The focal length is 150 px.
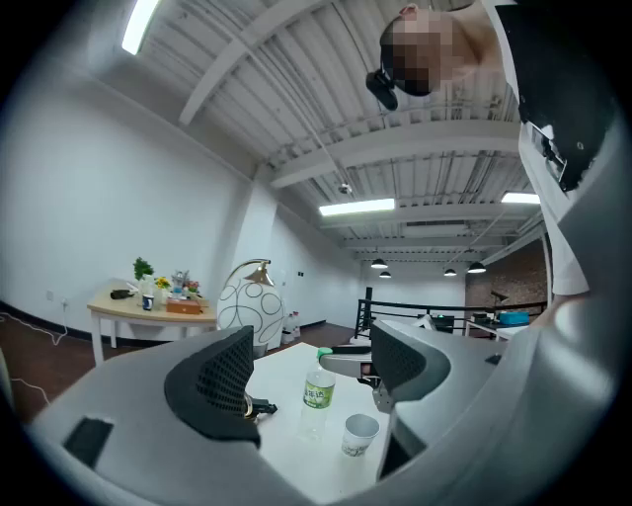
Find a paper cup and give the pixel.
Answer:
[360,433]

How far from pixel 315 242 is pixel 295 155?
8.184ft

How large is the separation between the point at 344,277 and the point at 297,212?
3.69m

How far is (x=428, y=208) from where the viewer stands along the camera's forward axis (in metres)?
2.85

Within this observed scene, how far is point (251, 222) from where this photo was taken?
218.6 cm

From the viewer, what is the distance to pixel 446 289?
4.32 metres

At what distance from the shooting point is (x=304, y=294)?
12.532 feet

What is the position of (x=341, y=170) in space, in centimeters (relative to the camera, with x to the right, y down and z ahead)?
(41.6, -122.0, 209.7)

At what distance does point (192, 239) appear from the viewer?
5.345ft

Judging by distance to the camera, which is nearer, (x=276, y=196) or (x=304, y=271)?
(x=276, y=196)

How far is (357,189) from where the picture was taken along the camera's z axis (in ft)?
9.34

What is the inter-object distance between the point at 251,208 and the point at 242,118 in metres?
1.32

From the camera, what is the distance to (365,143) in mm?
1575

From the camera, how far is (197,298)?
1117 mm

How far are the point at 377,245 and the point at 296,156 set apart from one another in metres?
4.08

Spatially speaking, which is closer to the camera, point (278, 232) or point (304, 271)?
point (278, 232)

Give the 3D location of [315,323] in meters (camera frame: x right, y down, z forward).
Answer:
(0.050, 2.234, 4.270)
